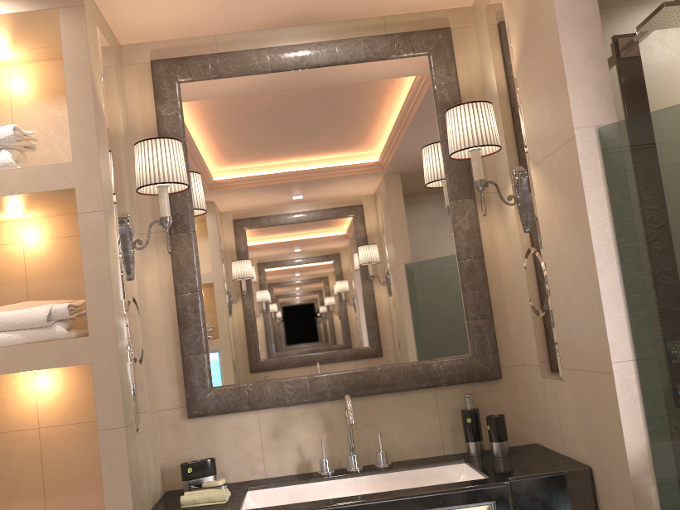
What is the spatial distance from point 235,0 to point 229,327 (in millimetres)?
1135

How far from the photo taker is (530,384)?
2654 millimetres

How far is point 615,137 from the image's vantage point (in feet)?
15.0

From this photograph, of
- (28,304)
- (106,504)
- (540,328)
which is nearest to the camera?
(106,504)

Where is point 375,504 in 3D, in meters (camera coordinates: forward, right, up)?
(2.06, 0.10, -0.70)

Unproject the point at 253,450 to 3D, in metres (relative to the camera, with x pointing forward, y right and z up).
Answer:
(2.59, -0.31, -0.70)

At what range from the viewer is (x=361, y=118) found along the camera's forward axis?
8.96ft

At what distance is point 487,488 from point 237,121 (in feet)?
5.02

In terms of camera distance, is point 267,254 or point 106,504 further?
point 267,254

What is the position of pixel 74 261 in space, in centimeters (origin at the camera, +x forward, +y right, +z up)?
(251, -92, -2)

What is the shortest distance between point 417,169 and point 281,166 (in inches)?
19.8

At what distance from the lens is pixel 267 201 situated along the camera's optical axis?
2.68m

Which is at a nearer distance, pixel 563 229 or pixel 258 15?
pixel 563 229

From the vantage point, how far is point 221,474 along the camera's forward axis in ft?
8.44

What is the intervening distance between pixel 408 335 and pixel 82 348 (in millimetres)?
1135

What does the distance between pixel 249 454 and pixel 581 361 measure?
118 centimetres

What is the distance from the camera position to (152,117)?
107 inches

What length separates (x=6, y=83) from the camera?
101 inches

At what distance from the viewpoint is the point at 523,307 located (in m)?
2.64

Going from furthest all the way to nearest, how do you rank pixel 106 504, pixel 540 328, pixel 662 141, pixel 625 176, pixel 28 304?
pixel 662 141 > pixel 625 176 > pixel 540 328 > pixel 28 304 > pixel 106 504

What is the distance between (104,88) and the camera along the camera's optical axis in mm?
2351

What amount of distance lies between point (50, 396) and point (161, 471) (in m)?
0.46

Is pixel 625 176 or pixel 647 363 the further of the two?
pixel 625 176
